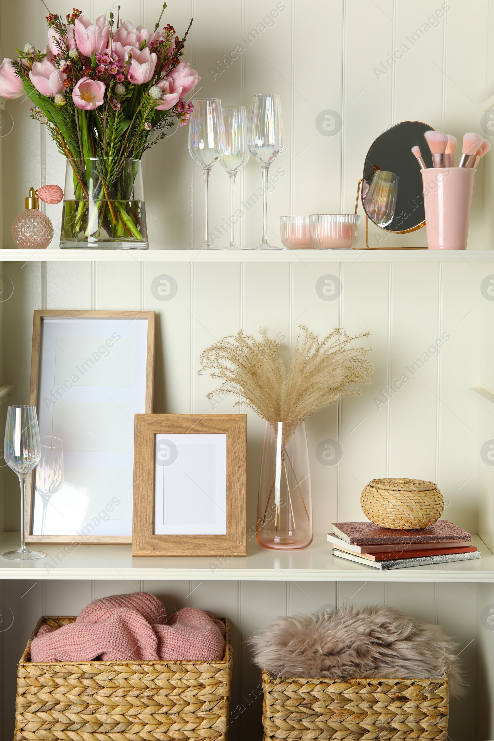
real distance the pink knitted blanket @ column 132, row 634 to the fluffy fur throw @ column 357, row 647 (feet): 1.1
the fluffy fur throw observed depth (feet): 5.0
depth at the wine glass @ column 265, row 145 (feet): 5.0
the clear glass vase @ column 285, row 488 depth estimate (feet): 5.2
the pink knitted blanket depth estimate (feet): 5.0
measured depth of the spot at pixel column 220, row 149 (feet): 5.0
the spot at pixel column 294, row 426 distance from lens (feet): 5.2
